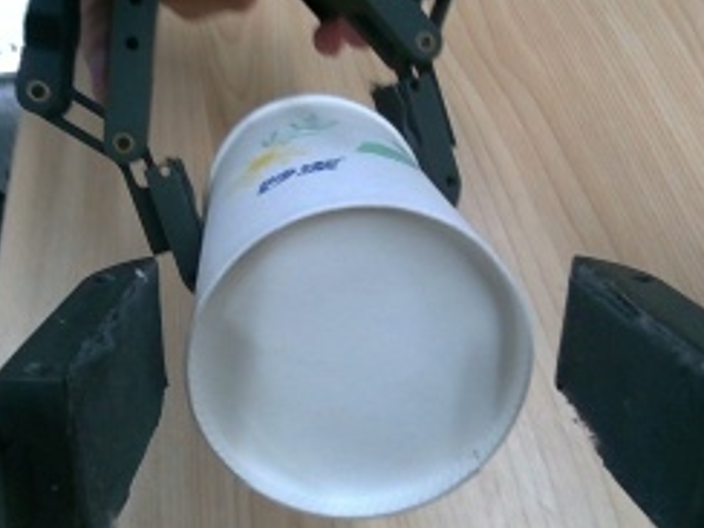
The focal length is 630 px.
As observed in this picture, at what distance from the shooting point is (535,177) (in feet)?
0.844

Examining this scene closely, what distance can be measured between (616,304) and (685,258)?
0.579 ft

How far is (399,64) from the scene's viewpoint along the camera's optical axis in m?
0.167

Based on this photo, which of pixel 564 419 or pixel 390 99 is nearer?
pixel 390 99

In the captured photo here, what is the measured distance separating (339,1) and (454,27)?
16.3 centimetres

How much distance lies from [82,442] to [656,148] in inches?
10.38

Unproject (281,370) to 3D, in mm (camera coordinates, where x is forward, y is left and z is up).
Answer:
(86, 10, -15)

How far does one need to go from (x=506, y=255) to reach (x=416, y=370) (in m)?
0.156

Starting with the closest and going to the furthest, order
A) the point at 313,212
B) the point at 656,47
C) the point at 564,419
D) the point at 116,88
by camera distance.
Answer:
the point at 313,212, the point at 116,88, the point at 564,419, the point at 656,47

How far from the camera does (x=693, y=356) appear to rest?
7.0 centimetres

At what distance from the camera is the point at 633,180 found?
25.8 centimetres

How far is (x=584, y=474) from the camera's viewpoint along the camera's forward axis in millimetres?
193

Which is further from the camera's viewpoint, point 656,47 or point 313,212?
point 656,47

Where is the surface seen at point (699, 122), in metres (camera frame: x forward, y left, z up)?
(0.277, -0.148, 0.060)

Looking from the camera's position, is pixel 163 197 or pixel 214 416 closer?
pixel 214 416

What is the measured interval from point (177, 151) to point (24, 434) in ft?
0.701

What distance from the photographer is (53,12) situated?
0.141 meters

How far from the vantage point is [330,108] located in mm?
131

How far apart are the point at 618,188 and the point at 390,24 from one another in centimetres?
13.9

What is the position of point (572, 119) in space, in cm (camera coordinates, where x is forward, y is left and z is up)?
(27.5, -9.4, 6.2)

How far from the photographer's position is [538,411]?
20.3cm

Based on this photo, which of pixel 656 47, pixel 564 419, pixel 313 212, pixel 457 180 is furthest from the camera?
pixel 656 47

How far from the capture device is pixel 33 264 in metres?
0.228
